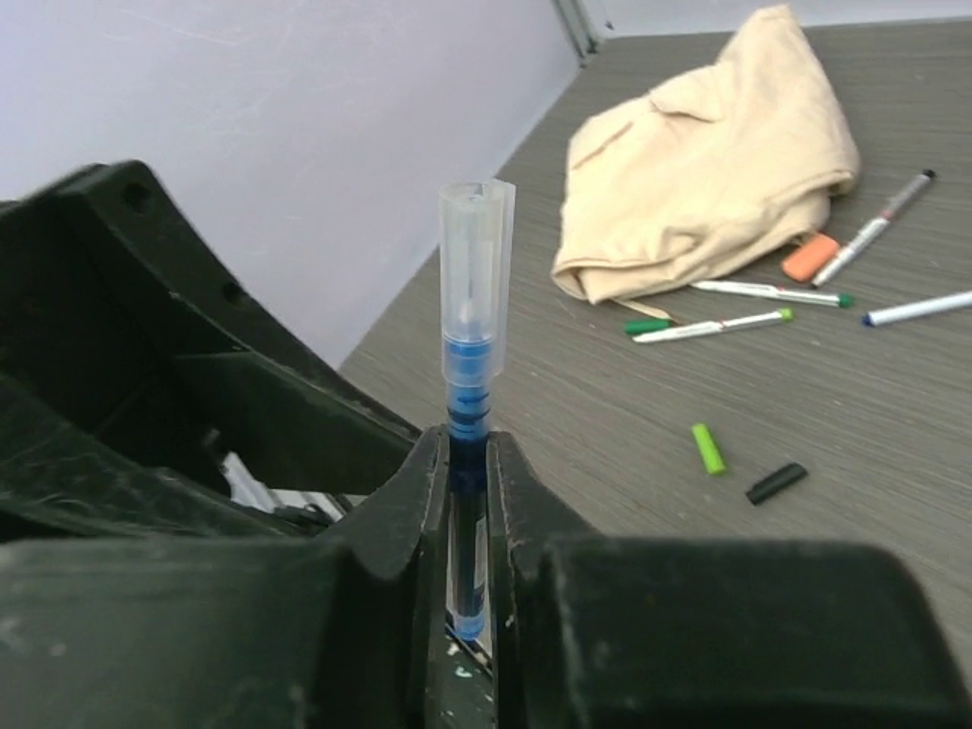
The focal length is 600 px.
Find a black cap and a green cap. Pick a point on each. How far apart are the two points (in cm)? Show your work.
Black cap: pixel (776, 483), depth ~ 41.0 cm
Green cap: pixel (708, 448), depth ~ 44.6 cm
Offset in the image plane ~ 3.9 cm
Depth offset = 44.6 - 41.0 = 3.6 cm
Straight-line distance = sqrt(offset in the image plane**2 + depth offset**2) = sqrt(3.9**2 + 3.6**2) = 5.3 cm
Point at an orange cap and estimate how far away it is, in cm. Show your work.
Location: (811, 258)
Edge pixels: (789, 277), (829, 237)
Span in the image = sqrt((829 - 789)**2 + (277 - 237)**2) = 57 px
True span ~ 4.4 cm
Distance = focal length * true span / span in the image = 600 * 4.4 / 57 = 46.3 cm
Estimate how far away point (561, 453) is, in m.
0.53
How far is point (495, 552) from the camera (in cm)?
7.9
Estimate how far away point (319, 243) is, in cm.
76.2
